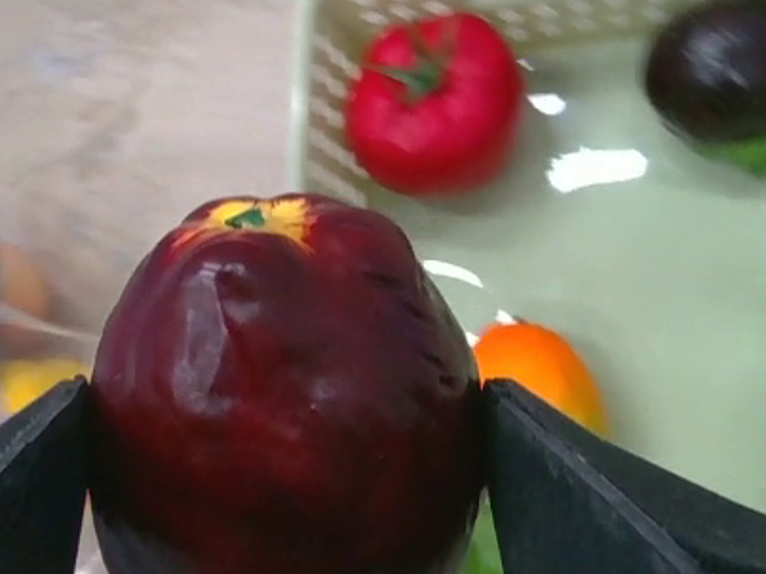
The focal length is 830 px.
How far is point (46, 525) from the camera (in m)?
0.109
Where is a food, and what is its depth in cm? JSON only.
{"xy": [438, 92], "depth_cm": 34.3}
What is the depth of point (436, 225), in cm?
40.0
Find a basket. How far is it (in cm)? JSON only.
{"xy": [713, 274], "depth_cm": 34.6}
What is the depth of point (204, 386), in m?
0.120
